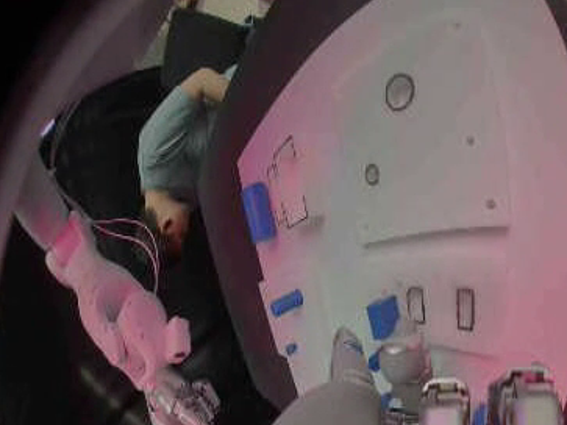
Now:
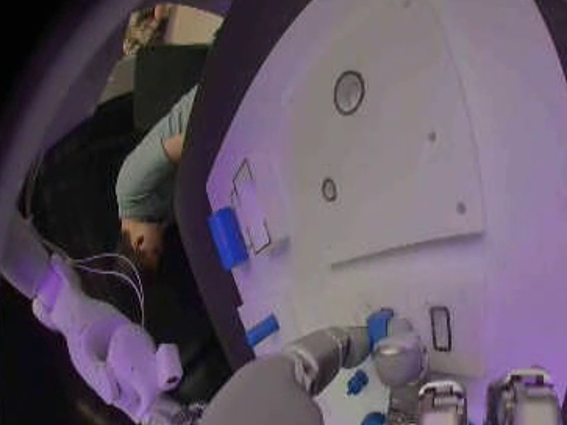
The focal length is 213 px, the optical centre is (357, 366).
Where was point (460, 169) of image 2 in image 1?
[491, 171]
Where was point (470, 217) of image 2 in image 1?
[498, 213]
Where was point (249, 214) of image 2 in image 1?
[286, 189]
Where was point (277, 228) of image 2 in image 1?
[314, 206]
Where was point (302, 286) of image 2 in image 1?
[332, 263]
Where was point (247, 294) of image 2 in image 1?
[271, 269]
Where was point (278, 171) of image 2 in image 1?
[320, 152]
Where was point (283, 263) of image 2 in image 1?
[315, 240]
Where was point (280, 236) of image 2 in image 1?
[317, 213]
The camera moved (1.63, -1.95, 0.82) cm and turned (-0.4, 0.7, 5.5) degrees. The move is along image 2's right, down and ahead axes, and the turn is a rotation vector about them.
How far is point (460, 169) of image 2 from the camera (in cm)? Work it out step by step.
Match in image 1: (491, 171)
Lens distortion: too large to triangulate
Depth by eye ~ 7.5 cm
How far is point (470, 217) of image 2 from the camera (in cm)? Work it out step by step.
Match in image 1: (498, 213)
Lens distortion: too large to triangulate
Depth by eye ~ 8.3 cm
